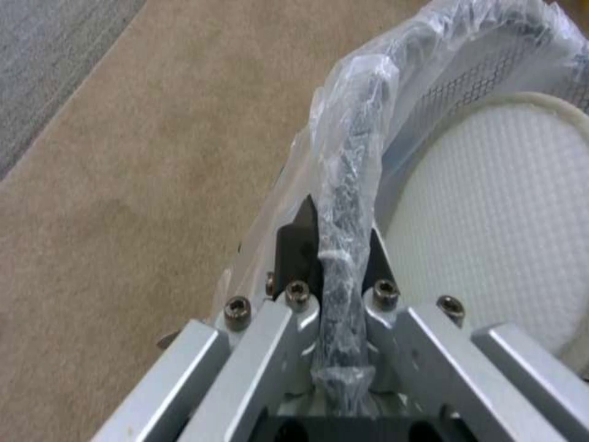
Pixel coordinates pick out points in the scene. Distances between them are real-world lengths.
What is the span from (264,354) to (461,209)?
0.126 meters

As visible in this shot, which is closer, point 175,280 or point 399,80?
point 399,80

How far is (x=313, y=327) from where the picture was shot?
0.300 feet

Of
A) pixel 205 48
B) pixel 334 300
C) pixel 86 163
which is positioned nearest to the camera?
pixel 334 300

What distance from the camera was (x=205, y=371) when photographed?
0.250ft

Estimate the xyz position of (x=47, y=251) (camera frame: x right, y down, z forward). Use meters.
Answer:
(-0.339, 0.030, 0.409)

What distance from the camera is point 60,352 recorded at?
1.166 ft

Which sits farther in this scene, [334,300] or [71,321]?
[71,321]

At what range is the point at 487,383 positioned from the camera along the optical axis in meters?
0.063

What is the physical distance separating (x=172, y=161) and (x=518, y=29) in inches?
18.75

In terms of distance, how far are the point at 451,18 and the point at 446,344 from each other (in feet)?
0.344

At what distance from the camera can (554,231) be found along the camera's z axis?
0.126m

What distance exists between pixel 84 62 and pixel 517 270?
74.2 centimetres

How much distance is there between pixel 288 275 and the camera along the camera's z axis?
10.2 cm

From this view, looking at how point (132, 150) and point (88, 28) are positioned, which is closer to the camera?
point (132, 150)

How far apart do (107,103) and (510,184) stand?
61.6cm

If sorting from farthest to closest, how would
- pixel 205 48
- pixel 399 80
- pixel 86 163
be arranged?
pixel 205 48, pixel 86 163, pixel 399 80

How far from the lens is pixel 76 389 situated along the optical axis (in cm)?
34.1

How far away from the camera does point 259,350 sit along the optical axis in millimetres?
74

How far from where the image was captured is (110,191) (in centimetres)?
46.2

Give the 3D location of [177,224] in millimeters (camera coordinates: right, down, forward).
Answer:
(-174, 2, 450)

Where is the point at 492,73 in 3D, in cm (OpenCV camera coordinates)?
(9.5, -5.3, 14.1)

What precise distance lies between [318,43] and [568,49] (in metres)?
0.609
